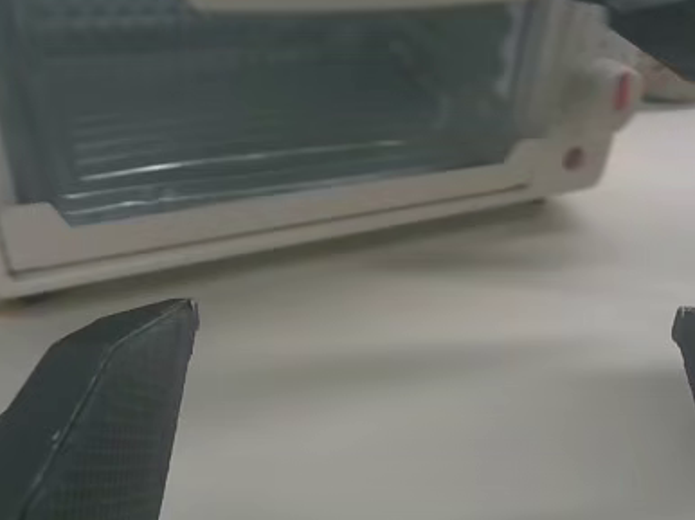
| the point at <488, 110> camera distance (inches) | 14.1 |
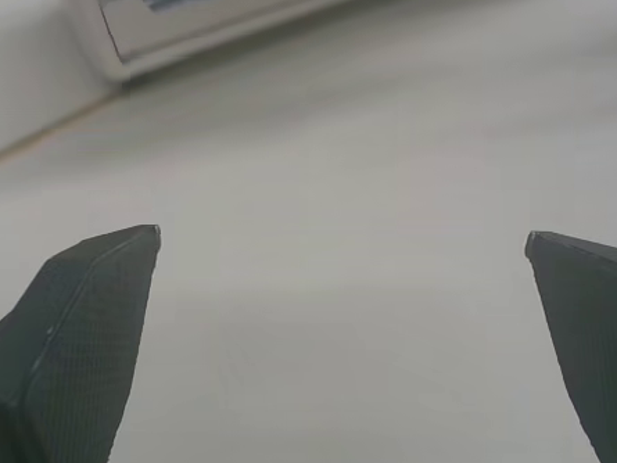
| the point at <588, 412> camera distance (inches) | 3.2 |
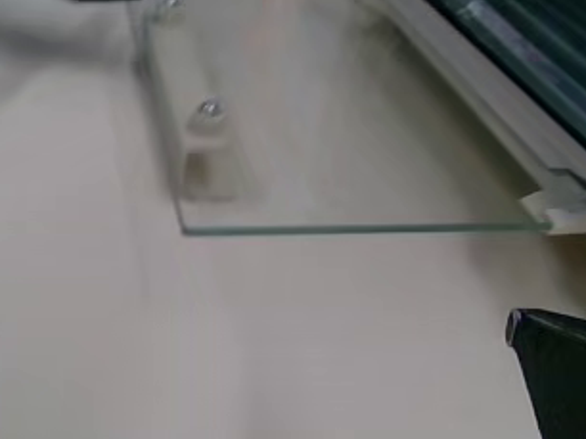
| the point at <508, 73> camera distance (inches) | 14.1 |
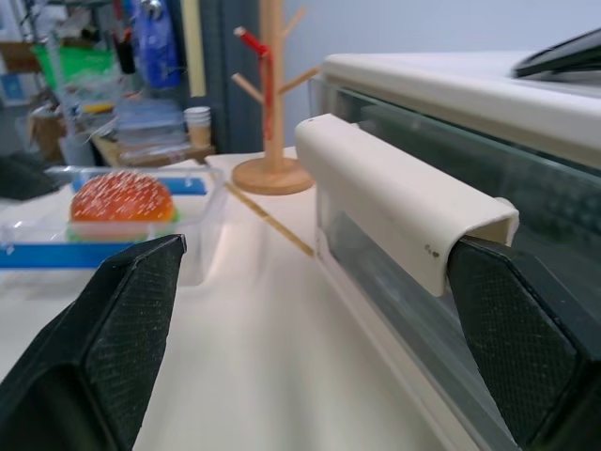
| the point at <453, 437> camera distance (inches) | 7.2 |
